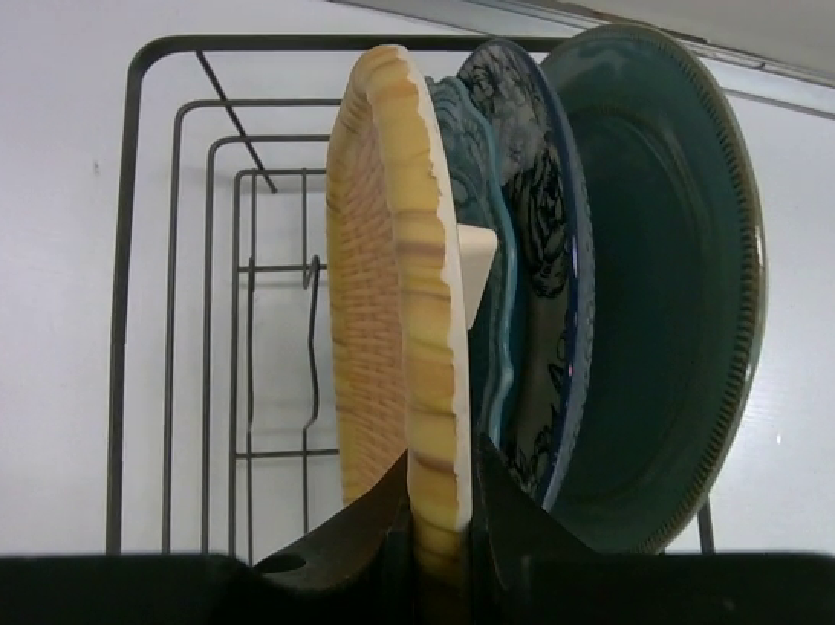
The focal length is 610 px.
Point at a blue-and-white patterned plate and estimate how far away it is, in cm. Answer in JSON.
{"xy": [543, 188], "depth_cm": 17.6}
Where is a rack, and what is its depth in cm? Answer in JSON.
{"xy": [254, 179], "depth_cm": 38.2}
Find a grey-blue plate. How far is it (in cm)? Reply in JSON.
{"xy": [659, 141], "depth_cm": 19.8}
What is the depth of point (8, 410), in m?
0.35
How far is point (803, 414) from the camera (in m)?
0.39
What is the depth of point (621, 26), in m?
0.21
